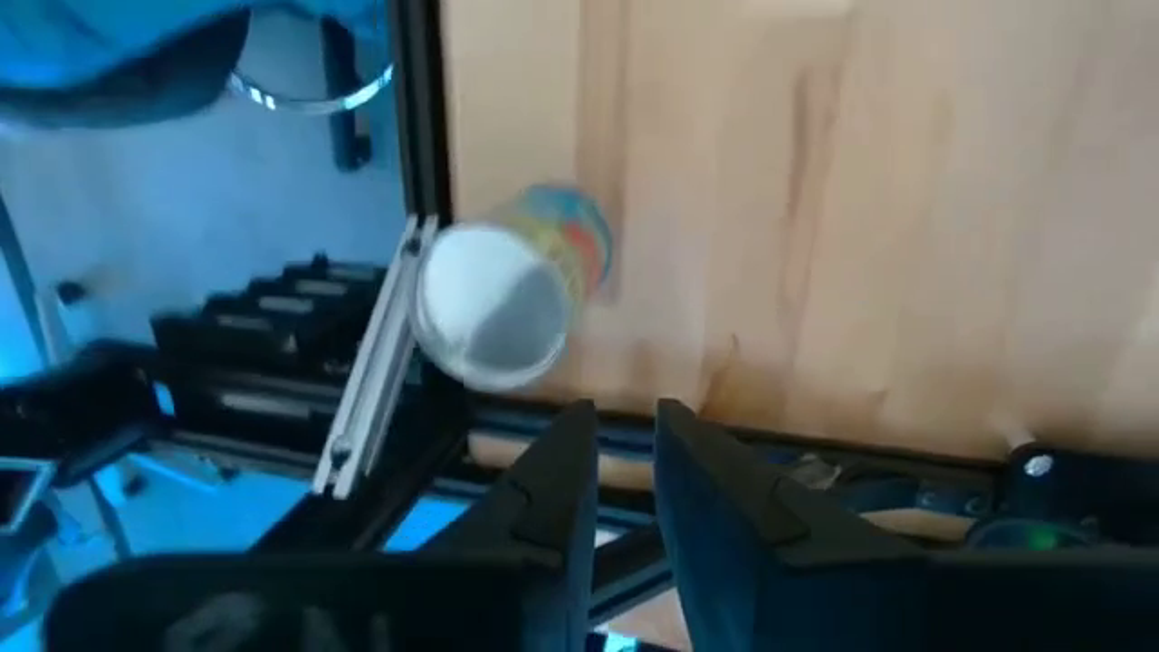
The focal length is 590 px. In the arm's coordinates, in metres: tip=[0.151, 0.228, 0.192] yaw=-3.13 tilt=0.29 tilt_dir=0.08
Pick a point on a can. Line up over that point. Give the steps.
Can: at (498, 297)
Going straight down, the gripper lands at: (723, 214)
Error right in the image ≈ -0.075 m
Error up in the image ≈ -0.017 m
Image right, in the arm's axes = (cos(yaw), sin(yaw)) = (cos(-3.13), sin(-3.13)) = (-1.000, -0.012)
Image up, in the arm's axes = (-sin(yaw), cos(yaw)) = (0.012, -1.000)
Move = error right * image right + error up * image up = -0.075 * (-1.000, -0.012) + (-0.017) * (0.012, -1.000) = (0.075, 0.018) m
Target = tip + move = (0.151, 0.228) + (0.075, 0.018) = (0.226, 0.246) m
Length of the move = sqrt(0.075^2 + 0.018^2) = 0.077 m
Lined up already (within 0.02 m)? 0.077 >= 0.02, so no
